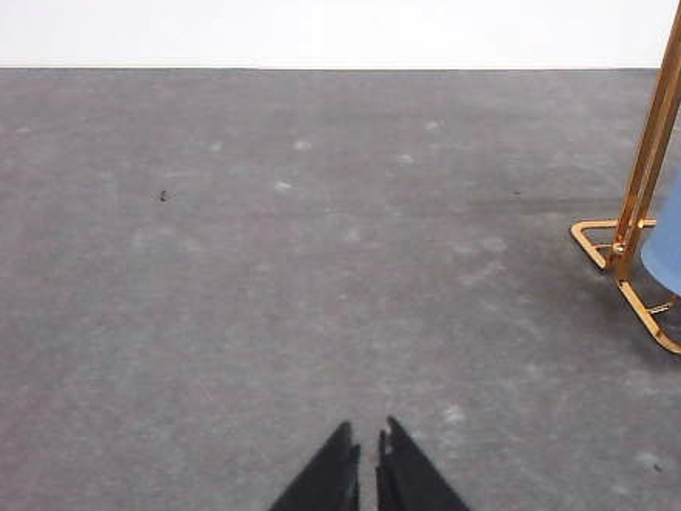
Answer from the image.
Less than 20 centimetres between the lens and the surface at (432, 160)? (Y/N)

N

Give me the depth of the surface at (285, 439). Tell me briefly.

Its depth is about 28 centimetres.

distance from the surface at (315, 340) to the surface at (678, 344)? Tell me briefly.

Just about 17 centimetres.

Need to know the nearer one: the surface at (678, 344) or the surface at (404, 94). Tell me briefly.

The surface at (678, 344) is closer.

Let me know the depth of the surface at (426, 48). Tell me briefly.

Roughly 70 centimetres from the viewpoint.

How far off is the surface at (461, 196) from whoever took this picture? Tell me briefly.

About 47 centimetres from the camera.

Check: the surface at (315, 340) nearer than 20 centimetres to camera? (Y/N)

N

